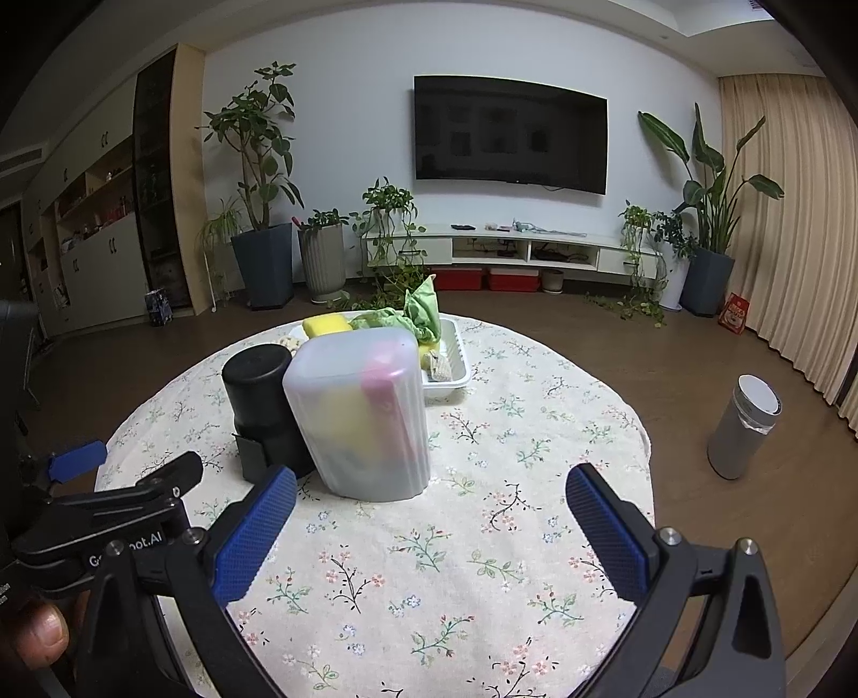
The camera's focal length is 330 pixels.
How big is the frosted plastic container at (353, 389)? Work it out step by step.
Physical size ≈ 14.8 cm
Opposite edges: (346, 332), (365, 500)
Size in pixels = √((365 − 346)² + (500 − 332)²) = 169 px
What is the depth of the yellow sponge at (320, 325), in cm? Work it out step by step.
Physical size ≈ 6.1 cm
Opposite edges: (303, 329), (346, 320)
Size in pixels = √((346 − 303)² + (329 − 320)²) = 44 px
Depth = focal length × physical size / size in pixels = 330 × 6.1 / 44 = 45.7 cm
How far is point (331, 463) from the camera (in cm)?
25.5
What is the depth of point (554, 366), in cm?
46.2
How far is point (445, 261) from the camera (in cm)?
190.8
